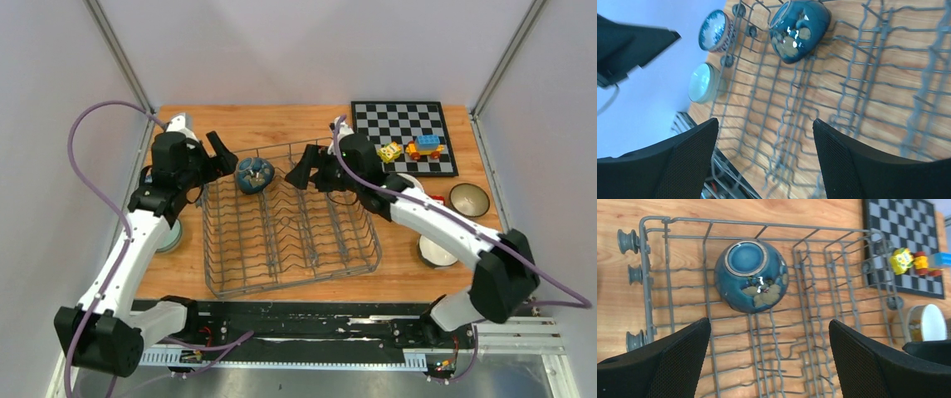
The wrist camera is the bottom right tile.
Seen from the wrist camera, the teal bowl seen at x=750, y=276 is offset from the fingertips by 27 mm left.
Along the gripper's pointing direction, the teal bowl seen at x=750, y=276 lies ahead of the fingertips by 124 mm.
